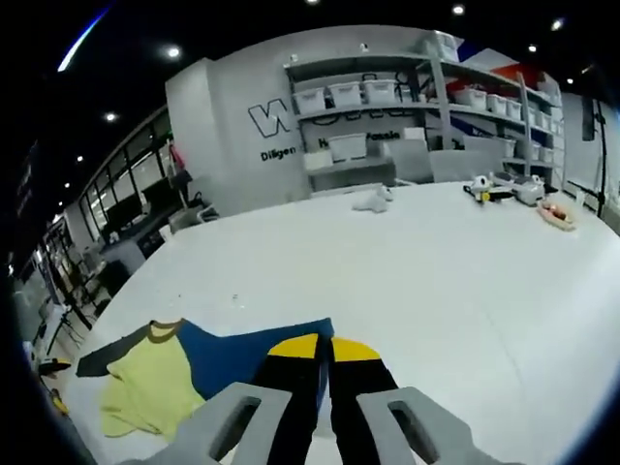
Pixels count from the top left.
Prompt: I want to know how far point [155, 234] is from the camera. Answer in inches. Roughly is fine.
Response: The range from the camera to point [155, 234] is 71 in.

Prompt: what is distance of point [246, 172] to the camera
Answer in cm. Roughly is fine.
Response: Along the camera's viewing axis, point [246, 172] is 242 cm out.

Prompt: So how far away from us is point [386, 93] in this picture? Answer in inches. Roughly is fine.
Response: Measured from the camera, point [386, 93] is 57 in away.

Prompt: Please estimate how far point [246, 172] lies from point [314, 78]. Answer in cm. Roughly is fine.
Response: distance from point [246, 172] to point [314, 78] is roughly 146 cm

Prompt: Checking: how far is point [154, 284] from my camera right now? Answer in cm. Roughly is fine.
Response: From where the picture was taken, point [154, 284] is about 54 cm away.

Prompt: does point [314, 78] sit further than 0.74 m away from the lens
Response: Yes.

